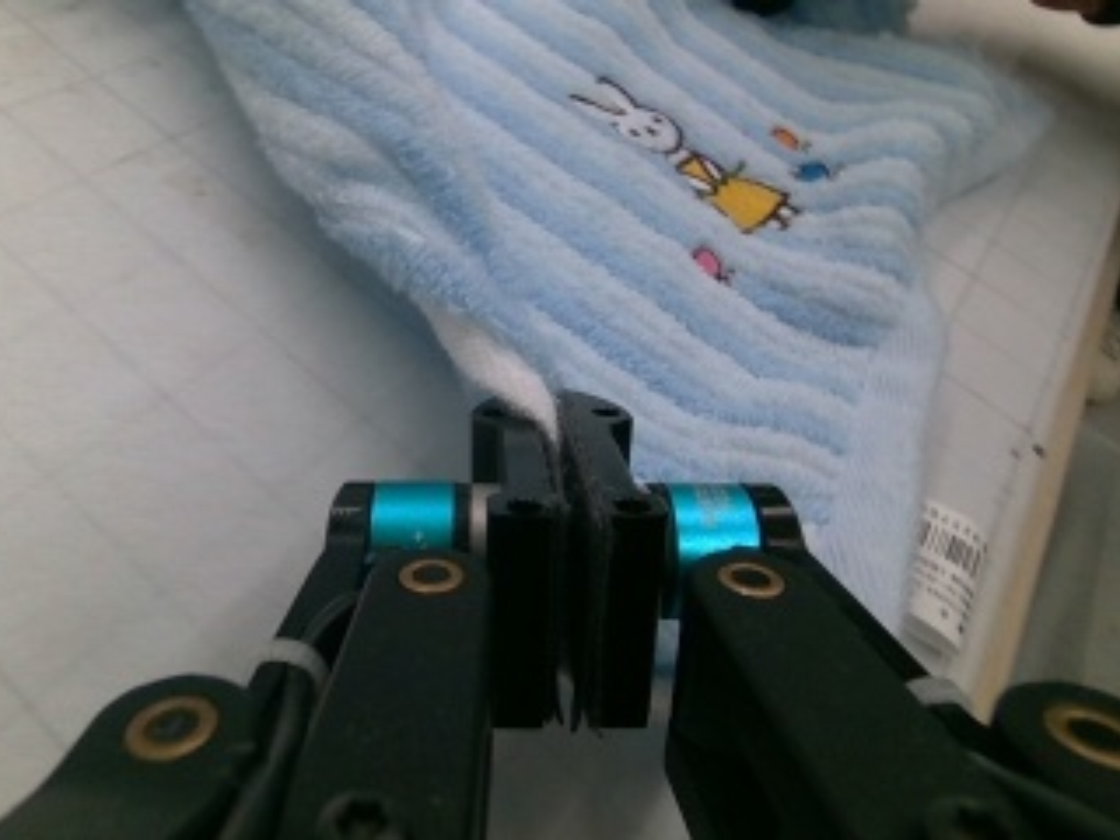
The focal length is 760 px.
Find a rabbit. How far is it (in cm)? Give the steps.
Location: (743, 201)
Endpoints: (600, 88), (781, 225)
Apparent size = √((781 - 600)² + (225 - 88)²) = 227 px
Physical size ≈ 5.6 cm
Distance from the camera = focal length × physical size / apparent size = 760 × 5.6 / 227 = 18.7 cm
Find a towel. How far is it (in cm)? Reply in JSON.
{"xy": [635, 180], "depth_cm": 17.0}
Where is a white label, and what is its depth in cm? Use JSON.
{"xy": [950, 540], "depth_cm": 13.7}
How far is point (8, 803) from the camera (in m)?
0.085
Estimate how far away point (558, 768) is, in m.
0.101
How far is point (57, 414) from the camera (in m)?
0.113
